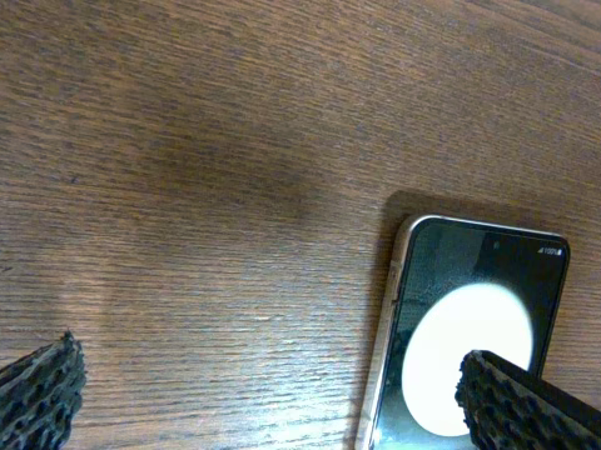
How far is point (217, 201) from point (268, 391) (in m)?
0.061

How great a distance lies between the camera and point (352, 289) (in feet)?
0.433

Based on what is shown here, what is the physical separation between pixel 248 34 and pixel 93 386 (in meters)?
0.105

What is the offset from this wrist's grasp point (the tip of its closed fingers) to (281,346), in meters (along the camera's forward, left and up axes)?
(0.030, 0.000, -0.004)

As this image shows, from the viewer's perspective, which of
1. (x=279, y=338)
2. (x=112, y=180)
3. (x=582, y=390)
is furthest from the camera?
(x=582, y=390)

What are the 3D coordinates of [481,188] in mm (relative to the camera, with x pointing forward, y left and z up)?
(146, -64, 13)

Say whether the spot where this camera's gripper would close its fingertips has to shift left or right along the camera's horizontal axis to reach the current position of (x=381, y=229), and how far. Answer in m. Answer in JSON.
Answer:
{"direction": "right", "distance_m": 0.032}

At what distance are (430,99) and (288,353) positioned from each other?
9.3cm

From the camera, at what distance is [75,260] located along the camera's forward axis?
0.332 ft

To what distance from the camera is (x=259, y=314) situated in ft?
0.399

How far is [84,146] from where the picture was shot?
0.099 meters

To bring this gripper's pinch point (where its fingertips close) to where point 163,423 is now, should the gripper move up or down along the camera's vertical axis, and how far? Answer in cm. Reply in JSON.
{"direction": "down", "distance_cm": 2.3}

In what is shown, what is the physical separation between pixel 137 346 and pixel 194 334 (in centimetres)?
1.6

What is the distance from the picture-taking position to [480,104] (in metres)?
0.142

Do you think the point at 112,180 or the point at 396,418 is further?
the point at 396,418

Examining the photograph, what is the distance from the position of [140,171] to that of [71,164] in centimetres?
1.6

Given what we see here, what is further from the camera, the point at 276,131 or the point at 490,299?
the point at 490,299

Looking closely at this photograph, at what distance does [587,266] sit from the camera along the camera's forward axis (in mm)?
172

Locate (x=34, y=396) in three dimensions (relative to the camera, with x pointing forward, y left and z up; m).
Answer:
(0.074, 0.051, -0.033)

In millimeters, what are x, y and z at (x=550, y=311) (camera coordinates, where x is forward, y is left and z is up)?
(155, -93, -32)

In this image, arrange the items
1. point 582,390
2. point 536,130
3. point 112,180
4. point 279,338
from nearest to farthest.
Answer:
point 112,180 < point 279,338 < point 536,130 < point 582,390

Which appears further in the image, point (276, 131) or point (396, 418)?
point (396, 418)

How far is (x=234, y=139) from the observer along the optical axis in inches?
4.42

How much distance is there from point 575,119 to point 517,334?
84 mm

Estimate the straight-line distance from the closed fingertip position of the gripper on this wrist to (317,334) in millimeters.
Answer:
36

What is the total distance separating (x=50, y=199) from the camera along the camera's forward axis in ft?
0.320

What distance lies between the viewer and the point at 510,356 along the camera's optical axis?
0.150 metres
